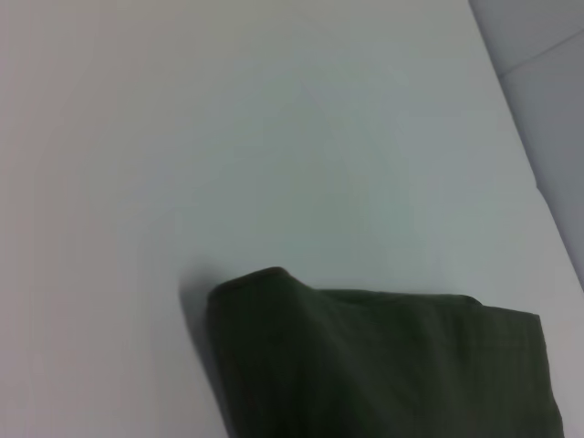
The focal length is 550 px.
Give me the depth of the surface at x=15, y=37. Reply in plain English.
Depth: 18.5 cm.
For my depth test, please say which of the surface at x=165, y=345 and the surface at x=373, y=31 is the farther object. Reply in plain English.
Looks like the surface at x=373, y=31.
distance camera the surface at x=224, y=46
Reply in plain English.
Looks like 28.2 cm.
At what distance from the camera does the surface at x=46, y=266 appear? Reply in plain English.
I'd estimate 16.1 cm.
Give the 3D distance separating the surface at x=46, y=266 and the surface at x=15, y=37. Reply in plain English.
The distance is about 8.0 cm.
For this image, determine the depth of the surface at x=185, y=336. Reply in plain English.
Looks like 18.9 cm.
